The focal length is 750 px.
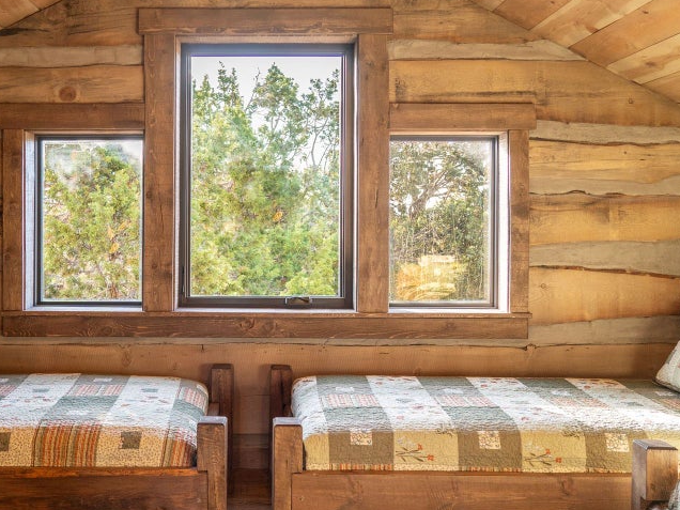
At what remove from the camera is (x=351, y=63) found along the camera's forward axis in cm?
345

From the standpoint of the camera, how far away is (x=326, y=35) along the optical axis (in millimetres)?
3324

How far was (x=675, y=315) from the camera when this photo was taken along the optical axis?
3479 millimetres

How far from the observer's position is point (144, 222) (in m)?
3.24

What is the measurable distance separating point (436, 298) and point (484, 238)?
351mm

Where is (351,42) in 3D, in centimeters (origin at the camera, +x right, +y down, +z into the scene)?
(4, -94, 339)

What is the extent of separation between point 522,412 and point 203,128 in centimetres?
183

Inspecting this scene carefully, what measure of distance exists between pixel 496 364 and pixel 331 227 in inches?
37.3

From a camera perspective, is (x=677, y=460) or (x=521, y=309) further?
(x=521, y=309)

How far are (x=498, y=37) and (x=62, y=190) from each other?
205cm

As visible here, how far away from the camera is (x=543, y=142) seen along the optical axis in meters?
3.42

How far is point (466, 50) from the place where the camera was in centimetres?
338

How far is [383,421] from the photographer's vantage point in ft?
8.33

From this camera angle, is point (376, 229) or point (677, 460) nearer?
point (677, 460)

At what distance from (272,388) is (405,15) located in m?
1.72

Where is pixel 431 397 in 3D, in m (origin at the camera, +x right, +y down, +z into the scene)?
(0.34, 0.54, 2.89)

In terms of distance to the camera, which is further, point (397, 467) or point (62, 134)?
point (62, 134)

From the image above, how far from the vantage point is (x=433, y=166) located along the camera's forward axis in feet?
11.5

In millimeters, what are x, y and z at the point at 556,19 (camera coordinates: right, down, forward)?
(865, -948, 3197)

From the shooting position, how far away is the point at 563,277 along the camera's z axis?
343cm

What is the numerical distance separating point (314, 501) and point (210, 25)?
204 cm
